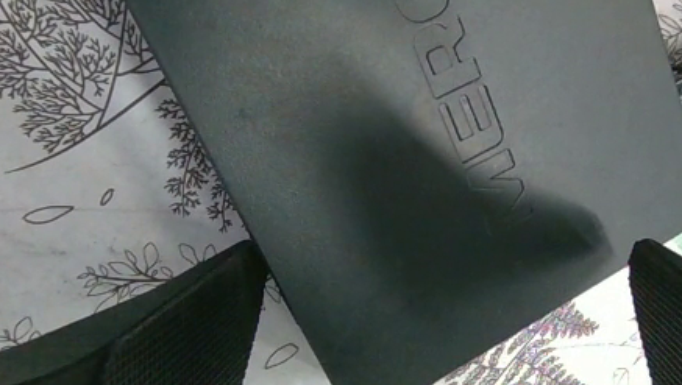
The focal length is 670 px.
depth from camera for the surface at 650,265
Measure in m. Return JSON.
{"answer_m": 0.13}
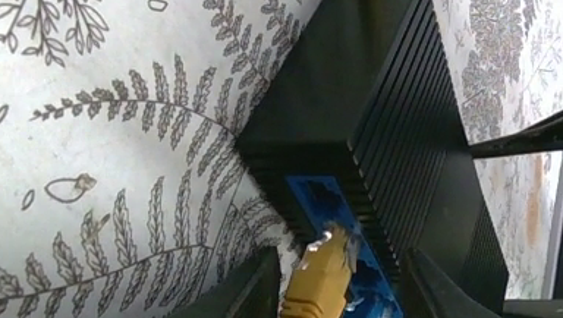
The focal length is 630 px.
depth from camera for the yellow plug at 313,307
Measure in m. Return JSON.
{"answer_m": 0.14}
